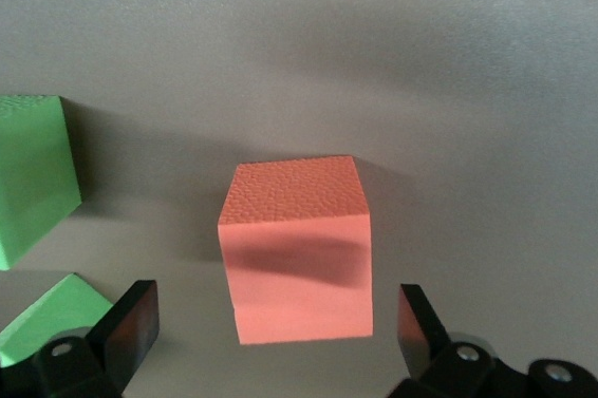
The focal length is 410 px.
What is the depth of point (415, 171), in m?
0.217
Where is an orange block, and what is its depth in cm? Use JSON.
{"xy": [296, 250], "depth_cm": 16.4}
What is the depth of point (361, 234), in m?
0.162
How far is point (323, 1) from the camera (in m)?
0.187
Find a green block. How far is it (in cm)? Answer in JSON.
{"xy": [12, 176], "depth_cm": 16.8}
